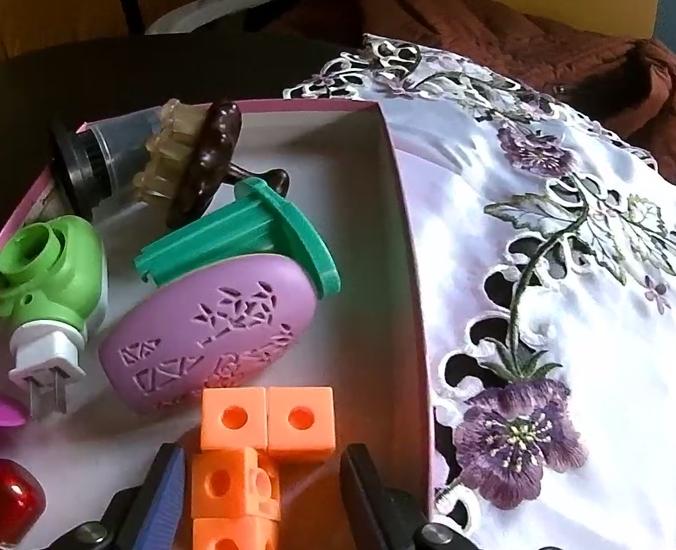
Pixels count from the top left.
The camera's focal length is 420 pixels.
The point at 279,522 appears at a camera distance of eleven centimetres.
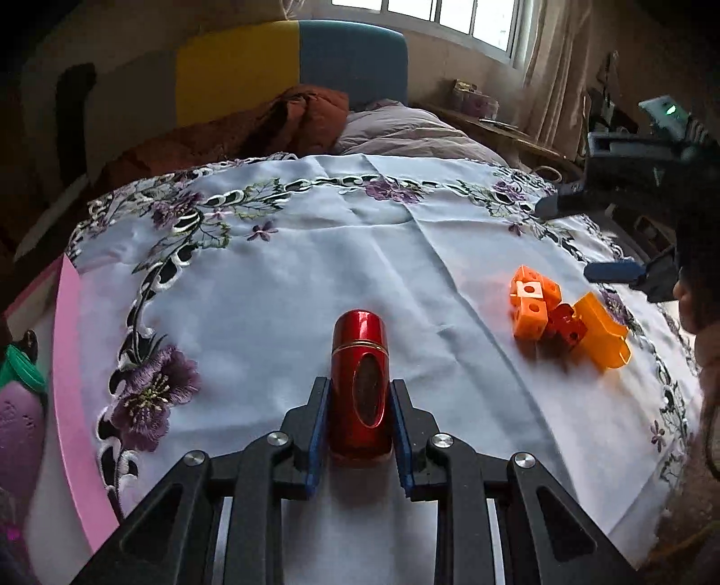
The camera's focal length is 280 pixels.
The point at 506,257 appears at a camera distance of twenty-three centimetres.
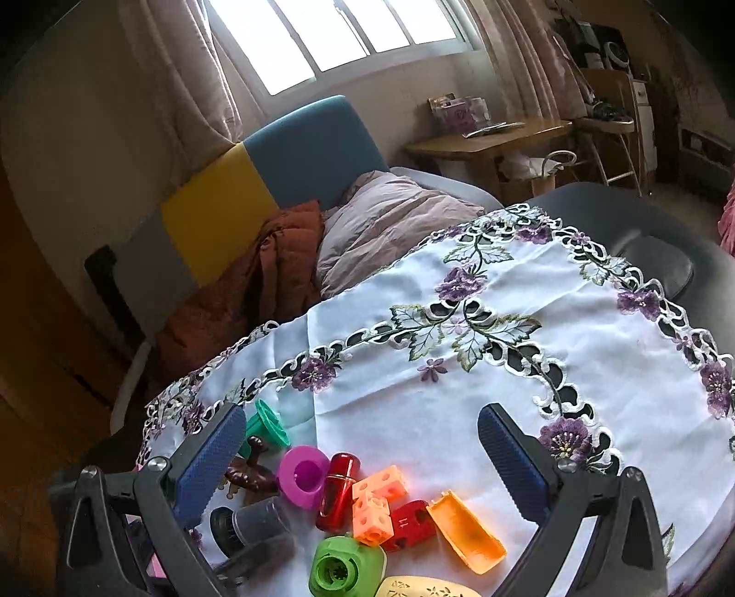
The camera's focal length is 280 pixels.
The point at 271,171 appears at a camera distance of seventy-eight centimetres.
